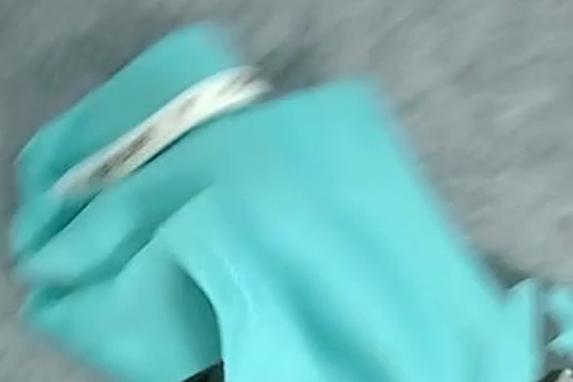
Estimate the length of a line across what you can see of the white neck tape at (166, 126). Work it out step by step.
True size ≈ 7.2 cm
Edges: (52, 195), (256, 74)
Size in pixels = √((256 − 52)² + (195 − 74)²) = 237 px
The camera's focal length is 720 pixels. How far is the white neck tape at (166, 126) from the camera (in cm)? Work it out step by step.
Distance from the camera = focal length × true size / size in pixels = 720 × 7.2 / 237 = 21.9 cm
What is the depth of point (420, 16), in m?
0.208
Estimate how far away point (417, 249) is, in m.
0.216
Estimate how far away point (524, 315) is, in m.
0.223
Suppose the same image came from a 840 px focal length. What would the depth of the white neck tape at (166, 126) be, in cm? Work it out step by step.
Distance from the camera = focal length × true size / size in pixels = 840 × 7.2 / 237 = 25.5 cm
